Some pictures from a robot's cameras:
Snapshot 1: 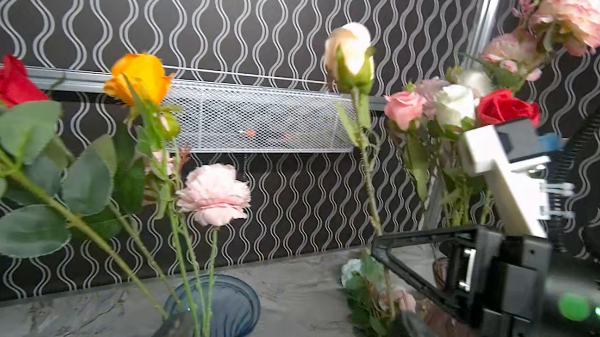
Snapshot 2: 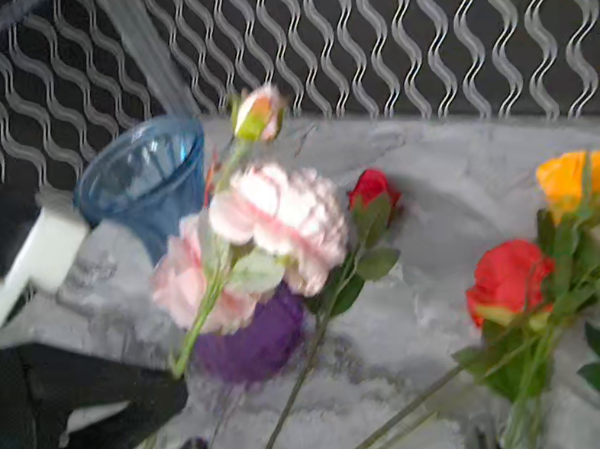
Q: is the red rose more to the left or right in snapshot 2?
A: right
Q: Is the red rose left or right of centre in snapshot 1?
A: right
